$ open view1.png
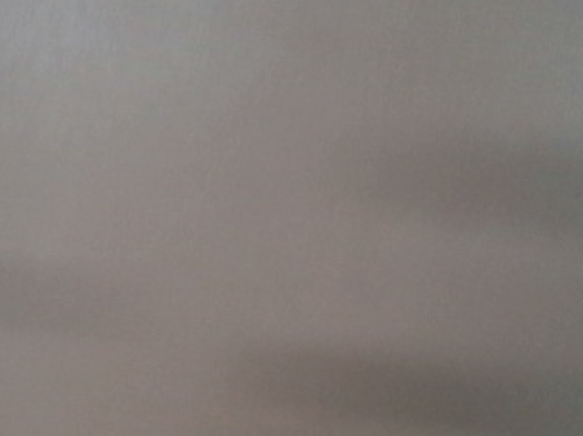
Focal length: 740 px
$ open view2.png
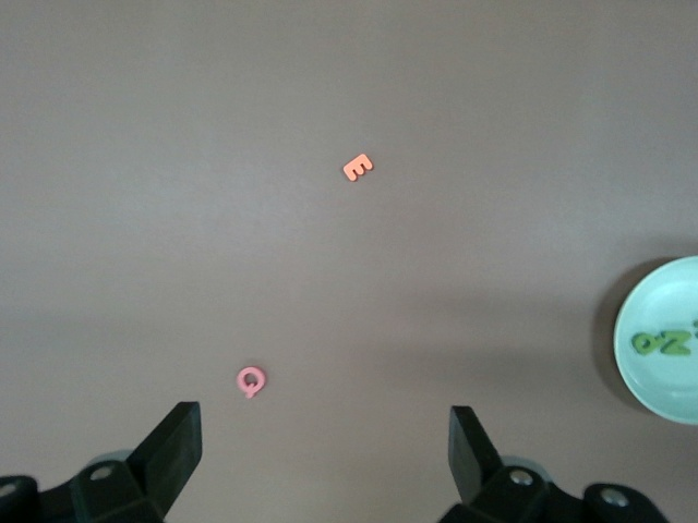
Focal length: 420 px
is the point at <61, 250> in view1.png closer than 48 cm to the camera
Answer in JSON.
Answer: {"result": true}
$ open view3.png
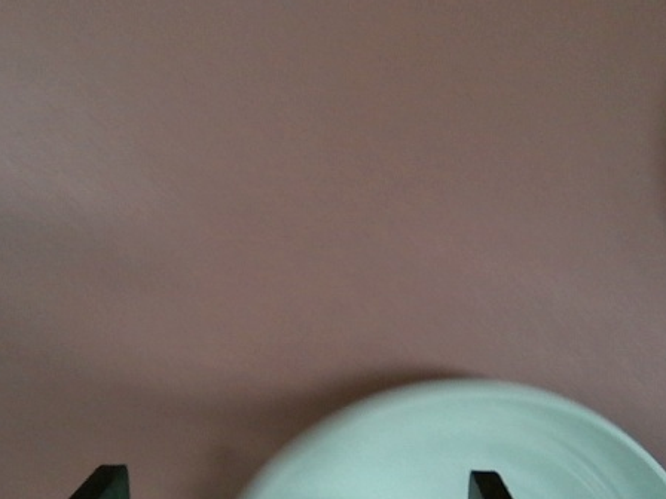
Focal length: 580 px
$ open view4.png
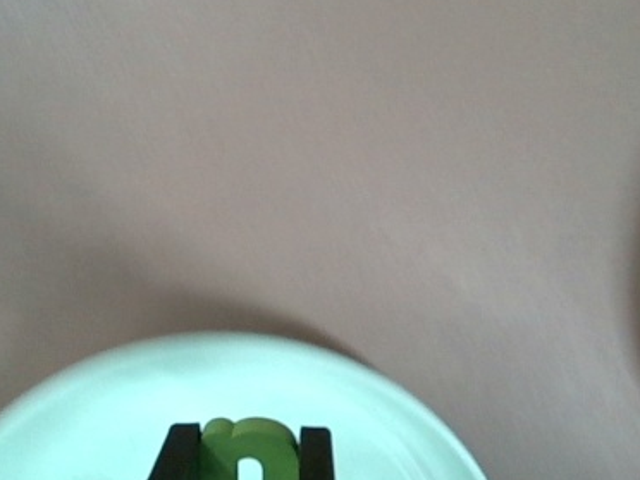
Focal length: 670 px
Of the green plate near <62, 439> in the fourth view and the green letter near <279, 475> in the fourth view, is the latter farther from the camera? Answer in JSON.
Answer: {"result": false}
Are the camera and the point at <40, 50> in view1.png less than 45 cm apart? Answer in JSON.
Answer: {"result": true}
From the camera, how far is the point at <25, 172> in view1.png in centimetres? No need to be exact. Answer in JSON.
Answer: {"result_cm": 34}
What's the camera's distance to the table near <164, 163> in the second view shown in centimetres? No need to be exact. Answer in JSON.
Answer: {"result_cm": 51}
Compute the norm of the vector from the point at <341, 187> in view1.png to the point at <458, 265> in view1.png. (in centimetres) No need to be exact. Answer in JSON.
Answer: {"result_cm": 6}
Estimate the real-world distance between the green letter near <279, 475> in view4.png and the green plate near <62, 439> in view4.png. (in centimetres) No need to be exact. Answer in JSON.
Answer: {"result_cm": 9}
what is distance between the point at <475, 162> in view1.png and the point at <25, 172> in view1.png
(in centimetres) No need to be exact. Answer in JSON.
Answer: {"result_cm": 20}
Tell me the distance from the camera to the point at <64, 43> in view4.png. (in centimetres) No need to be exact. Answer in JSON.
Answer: {"result_cm": 21}
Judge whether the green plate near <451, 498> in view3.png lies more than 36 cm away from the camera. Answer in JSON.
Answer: {"result": false}
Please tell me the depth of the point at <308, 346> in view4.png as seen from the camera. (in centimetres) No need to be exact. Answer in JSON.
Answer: {"result_cm": 23}
